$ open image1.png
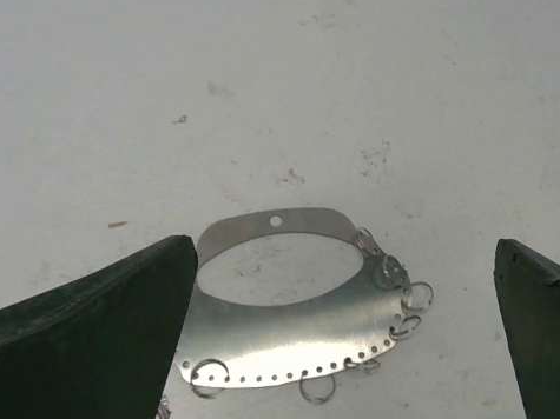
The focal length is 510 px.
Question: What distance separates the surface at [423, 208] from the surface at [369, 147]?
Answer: 2.6 inches.

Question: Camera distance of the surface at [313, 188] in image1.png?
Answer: 15.1 inches.

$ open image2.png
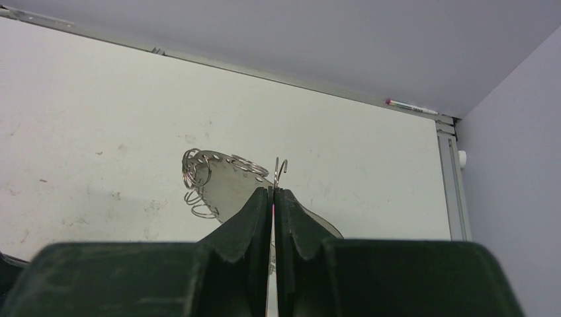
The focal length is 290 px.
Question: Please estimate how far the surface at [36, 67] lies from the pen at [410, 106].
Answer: 33.0 inches.

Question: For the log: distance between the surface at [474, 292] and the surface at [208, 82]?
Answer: 26.1 inches.

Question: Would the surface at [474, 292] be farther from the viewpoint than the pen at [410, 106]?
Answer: No.

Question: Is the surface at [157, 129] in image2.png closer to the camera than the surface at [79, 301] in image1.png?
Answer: No.

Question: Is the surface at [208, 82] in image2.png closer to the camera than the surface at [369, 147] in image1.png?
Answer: No.

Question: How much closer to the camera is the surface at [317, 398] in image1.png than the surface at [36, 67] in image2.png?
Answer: 10.7 inches.

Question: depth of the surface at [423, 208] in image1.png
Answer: 14.9 inches.

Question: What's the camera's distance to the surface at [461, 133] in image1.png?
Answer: 16.0 inches.

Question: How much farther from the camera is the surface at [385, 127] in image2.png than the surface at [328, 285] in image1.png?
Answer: 11.2 inches.

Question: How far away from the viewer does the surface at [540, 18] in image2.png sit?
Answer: 19.2 inches.

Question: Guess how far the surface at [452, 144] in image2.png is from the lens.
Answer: 25.7 inches.

